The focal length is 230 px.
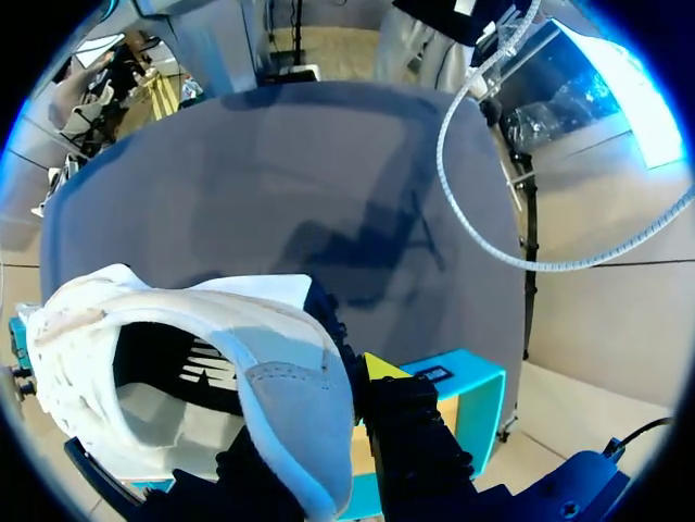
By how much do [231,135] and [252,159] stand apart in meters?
0.086

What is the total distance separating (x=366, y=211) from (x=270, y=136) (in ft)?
0.805

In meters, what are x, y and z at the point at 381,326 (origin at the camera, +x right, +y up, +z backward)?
(0.065, -0.110, -0.404)

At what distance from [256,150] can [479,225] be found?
49.4 centimetres

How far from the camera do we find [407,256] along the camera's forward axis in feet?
1.364

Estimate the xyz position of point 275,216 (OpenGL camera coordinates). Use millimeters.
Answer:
(-123, 86, -384)

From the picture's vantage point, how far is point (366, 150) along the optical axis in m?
0.413

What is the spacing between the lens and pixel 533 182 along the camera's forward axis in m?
1.311

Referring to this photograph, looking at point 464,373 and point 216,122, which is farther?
point 216,122

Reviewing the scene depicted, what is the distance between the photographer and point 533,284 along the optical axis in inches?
50.62

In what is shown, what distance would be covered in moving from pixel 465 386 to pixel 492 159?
21.30 inches

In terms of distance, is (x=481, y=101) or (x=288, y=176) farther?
(x=481, y=101)

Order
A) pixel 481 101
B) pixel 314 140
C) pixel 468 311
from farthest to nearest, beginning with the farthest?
pixel 481 101
pixel 468 311
pixel 314 140

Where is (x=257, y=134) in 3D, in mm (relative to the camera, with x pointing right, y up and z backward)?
(-177, 265, -384)

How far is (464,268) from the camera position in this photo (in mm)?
433

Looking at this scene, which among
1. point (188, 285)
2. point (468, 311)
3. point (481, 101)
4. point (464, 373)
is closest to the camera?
point (464, 373)

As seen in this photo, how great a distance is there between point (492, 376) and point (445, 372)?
3.35 inches

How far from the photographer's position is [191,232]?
1.180ft

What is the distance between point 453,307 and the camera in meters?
0.426

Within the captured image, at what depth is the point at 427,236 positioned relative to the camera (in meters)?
0.423

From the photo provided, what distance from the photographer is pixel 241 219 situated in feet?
1.231

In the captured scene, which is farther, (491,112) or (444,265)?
(491,112)

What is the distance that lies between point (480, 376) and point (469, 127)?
57.9 centimetres
